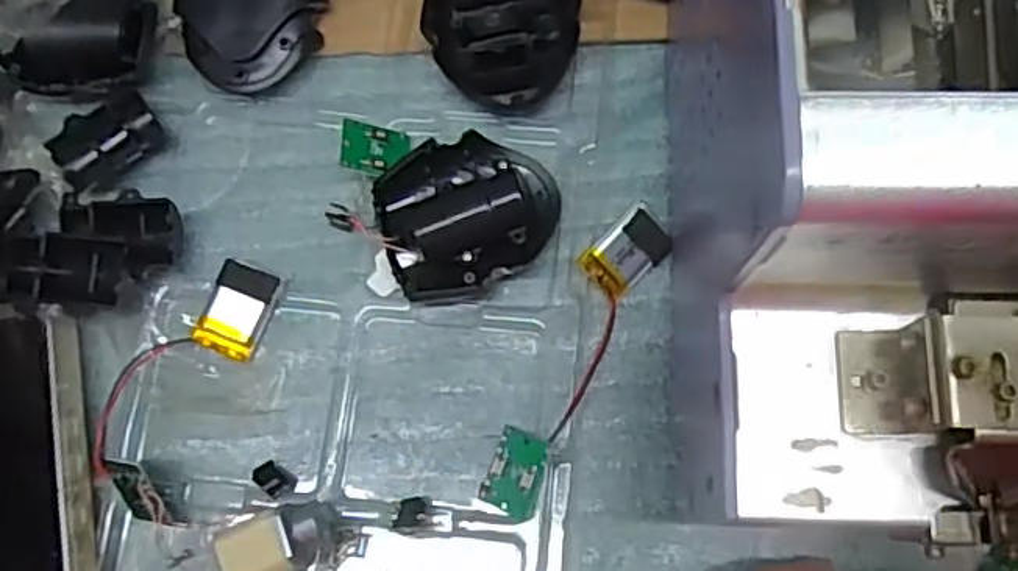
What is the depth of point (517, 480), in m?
0.277
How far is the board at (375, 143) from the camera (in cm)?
30.4
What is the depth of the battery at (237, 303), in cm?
29.6
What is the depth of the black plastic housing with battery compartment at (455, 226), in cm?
29.2
